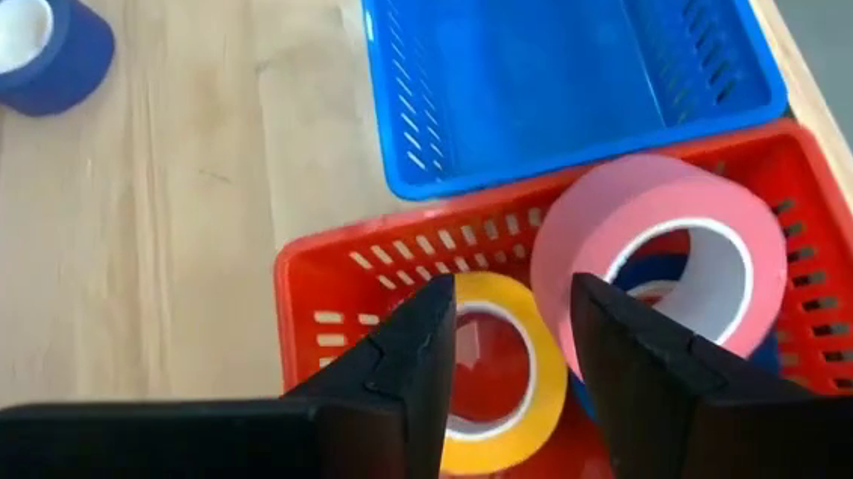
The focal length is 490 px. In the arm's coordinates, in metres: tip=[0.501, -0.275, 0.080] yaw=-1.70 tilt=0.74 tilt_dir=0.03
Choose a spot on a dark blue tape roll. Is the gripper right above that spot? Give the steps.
Dark blue tape roll: at (36, 41)
Spot straight below the gripper: (528, 319)
Gap right in the picture ≈ -0.225 m
Gap up in the picture ≈ 0.133 m
Picture right, in the arm's axes = (cos(yaw), sin(yaw)) = (cos(-1.70), sin(-1.70)) = (-0.129, -0.992)
Picture up, in the arm's axes = (-sin(yaw), cos(yaw)) = (0.992, -0.129)
Move = gap right × picture right + gap up × picture up = -0.225 × (-0.129, -0.992) + 0.133 × (0.992, -0.129) = (0.161, 0.206) m
Target = tip + move = (0.501, -0.275) + (0.161, 0.206) = (0.662, -0.069) m
Length of the move = √(0.161² + 0.206²) = 0.261 m
Lined up (within 0.02 m)? 0.261 ≥ 0.02, so no
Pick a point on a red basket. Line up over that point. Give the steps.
Red basket: at (321, 276)
Spot straight below the gripper: (528, 319)
Gap right in the picture ≈ -0.062 m
Gap up in the picture ≈ 0.012 m
Picture right, in the arm's axes = (cos(yaw), sin(yaw)) = (cos(-1.70), sin(-1.70)) = (-0.129, -0.992)
Picture up, in the arm's axes = (-sin(yaw), cos(yaw)) = (0.992, -0.129)
Move = gap right × picture right + gap up × picture up = -0.062 × (-0.129, -0.992) + 0.012 × (0.992, -0.129) = (0.020, 0.060) m
Target = tip + move = (0.501, -0.275) + (0.020, 0.060) = (0.521, -0.215) m
Length of the move = √(0.020² + 0.060²) = 0.063 m
Lined up to begin with (within 0.02 m)? 0.063 ≥ 0.02, so no
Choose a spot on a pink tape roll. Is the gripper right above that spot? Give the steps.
Pink tape roll: at (644, 231)
Spot straight below the gripper: (528, 319)
Gap right in the picture ≈ 0.032 m
Gap up in the picture ≈ 0.018 m
Picture right, in the arm's axes = (cos(yaw), sin(yaw)) = (cos(-1.70), sin(-1.70)) = (-0.129, -0.992)
Picture up, in the arm's axes = (-sin(yaw), cos(yaw)) = (0.992, -0.129)
Move = gap right × picture right + gap up × picture up = 0.032 × (-0.129, -0.992) + 0.018 × (0.992, -0.129) = (0.014, -0.034) m
Target = tip + move = (0.501, -0.275) + (0.014, -0.034) = (0.515, -0.309) m
Length of the move = √(0.014² + (-0.034)²) = 0.037 m
Lined up (within 0.02 m)? 0.037 ≥ 0.02, so no
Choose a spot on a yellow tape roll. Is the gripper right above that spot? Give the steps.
Yellow tape roll: at (508, 387)
Spot straight below the gripper: (528, 319)
Gap right in the picture ≈ -0.009 m
Gap up in the picture ≈ -0.020 m
Picture right, in the arm's axes = (cos(yaw), sin(yaw)) = (cos(-1.70), sin(-1.70)) = (-0.129, -0.992)
Picture up, in the arm's axes = (-sin(yaw), cos(yaw)) = (0.992, -0.129)
Move = gap right × picture right + gap up × picture up = -0.009 × (-0.129, -0.992) + (-0.020) × (0.992, -0.129) = (-0.019, 0.012) m
Target = tip + move = (0.501, -0.275) + (-0.019, 0.012) = (0.482, -0.263) m
Length of the move = √((-0.019)² + 0.012²) = 0.022 m
Lined up (within 0.02 m)? 0.022 ≥ 0.02, so no
